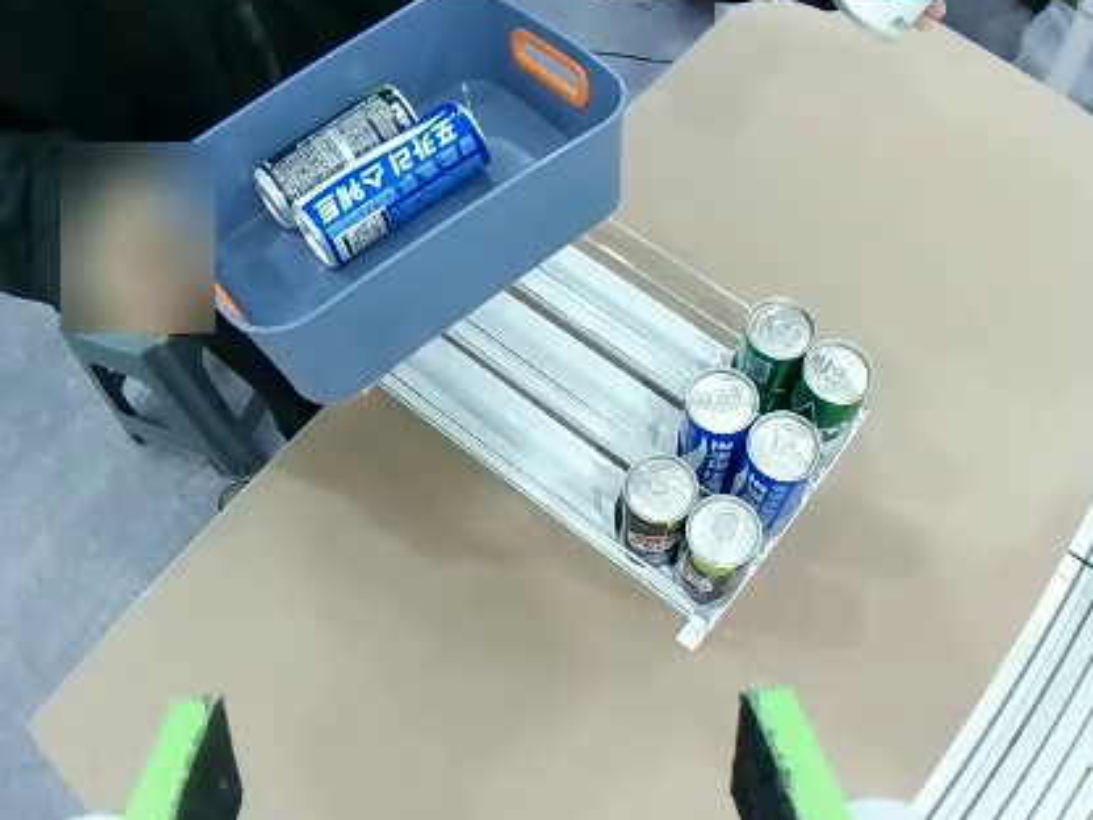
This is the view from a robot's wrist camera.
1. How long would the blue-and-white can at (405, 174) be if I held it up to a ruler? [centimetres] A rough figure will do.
It's about 13 centimeters long.
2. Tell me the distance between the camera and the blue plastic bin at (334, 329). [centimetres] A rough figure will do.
53 centimeters from the camera.
